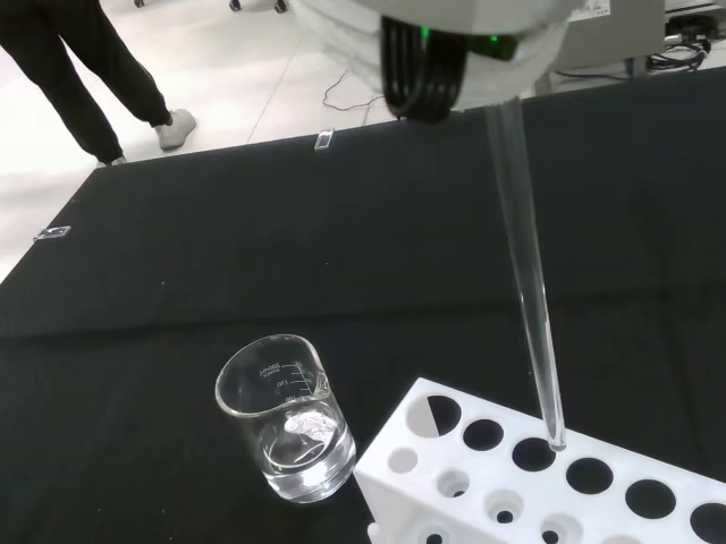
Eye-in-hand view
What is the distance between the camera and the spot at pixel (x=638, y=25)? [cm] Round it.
221 cm

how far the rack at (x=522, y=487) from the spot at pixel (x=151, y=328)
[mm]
433 mm

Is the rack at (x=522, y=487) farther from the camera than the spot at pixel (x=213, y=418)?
No

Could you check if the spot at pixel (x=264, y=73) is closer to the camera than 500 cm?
Yes

